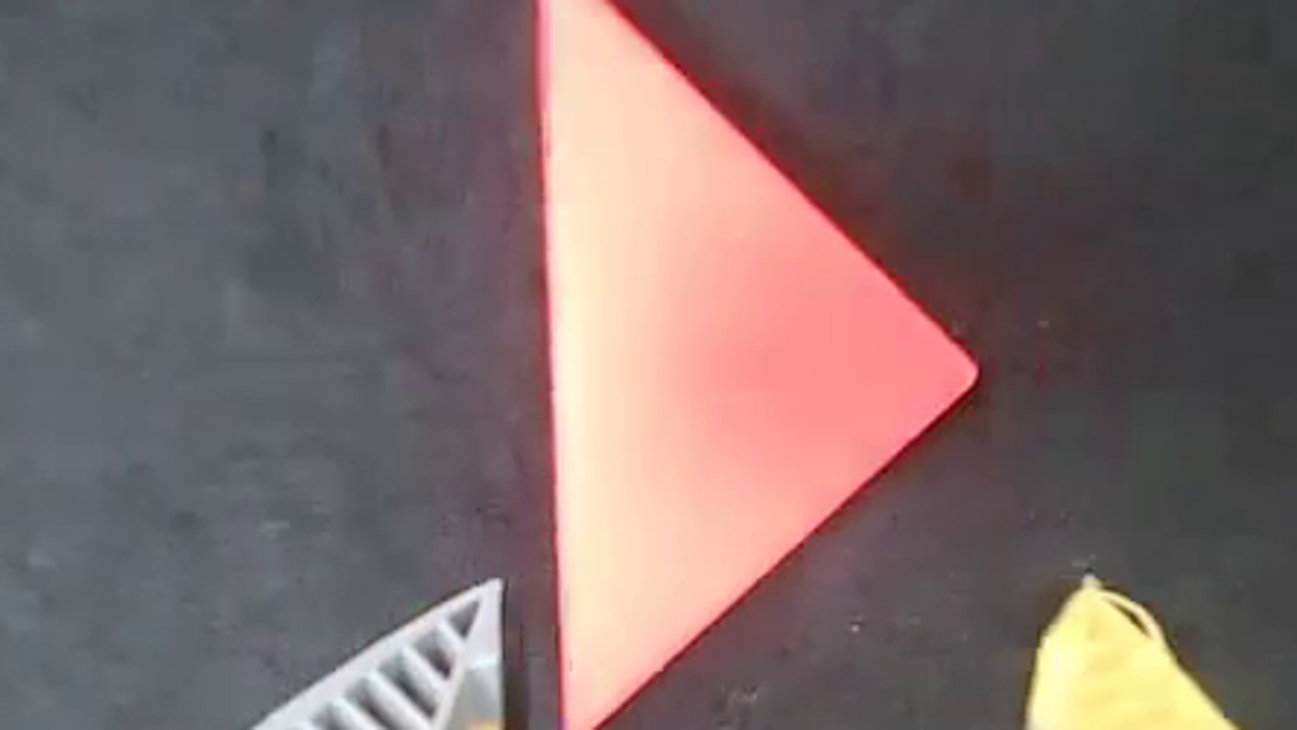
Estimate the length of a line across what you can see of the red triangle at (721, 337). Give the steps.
Actual span ≈ 4.6 cm
Opposite edges: (550, 344), (939, 329)
Span in the image = √((939 − 550)² + (344 − 329)²) = 389 px
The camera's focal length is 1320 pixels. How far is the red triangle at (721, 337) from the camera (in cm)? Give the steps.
Depth = focal length × actual span / span in the image = 1320 × 4.6 / 389 = 15.6 cm
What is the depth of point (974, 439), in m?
0.160
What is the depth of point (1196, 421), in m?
0.158
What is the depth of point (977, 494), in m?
0.162
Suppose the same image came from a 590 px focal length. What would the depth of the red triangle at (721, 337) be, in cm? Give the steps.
Depth = focal length × actual span / span in the image = 590 × 4.6 / 389 = 7.0 cm
